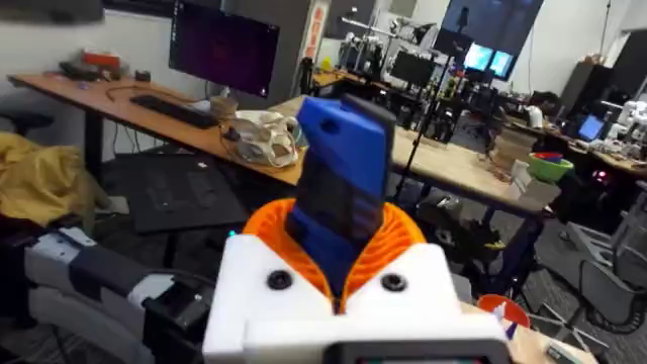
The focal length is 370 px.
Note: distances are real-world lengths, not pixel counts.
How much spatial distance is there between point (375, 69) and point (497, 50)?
9.316 feet

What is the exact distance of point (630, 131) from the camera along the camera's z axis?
12.754 feet

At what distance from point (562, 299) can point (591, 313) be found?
87.1 cm

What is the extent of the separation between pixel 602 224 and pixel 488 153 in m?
2.053

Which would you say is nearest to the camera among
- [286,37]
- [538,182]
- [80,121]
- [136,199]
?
[136,199]

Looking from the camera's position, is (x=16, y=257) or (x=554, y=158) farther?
(x=554, y=158)

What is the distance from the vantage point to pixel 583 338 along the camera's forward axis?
198.8cm

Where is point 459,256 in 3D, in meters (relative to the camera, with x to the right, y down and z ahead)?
(0.807, 0.492, 2.268)

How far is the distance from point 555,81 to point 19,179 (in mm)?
6256

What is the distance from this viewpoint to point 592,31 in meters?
5.161

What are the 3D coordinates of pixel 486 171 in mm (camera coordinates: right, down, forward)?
(972, -30, 2264)

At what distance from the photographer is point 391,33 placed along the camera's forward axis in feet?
14.807

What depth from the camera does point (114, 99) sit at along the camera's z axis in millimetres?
1676

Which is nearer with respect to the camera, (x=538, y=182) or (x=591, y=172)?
(x=538, y=182)

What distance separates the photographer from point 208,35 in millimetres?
1734

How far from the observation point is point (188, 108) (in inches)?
70.40

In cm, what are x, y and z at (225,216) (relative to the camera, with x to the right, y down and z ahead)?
(-24.5, 9.8, 89.0)

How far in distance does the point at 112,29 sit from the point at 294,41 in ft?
4.163

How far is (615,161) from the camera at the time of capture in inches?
136.94

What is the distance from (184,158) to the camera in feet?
3.622

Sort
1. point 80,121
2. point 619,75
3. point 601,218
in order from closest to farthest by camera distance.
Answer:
point 80,121 → point 601,218 → point 619,75

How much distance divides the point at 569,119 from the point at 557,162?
4017 mm
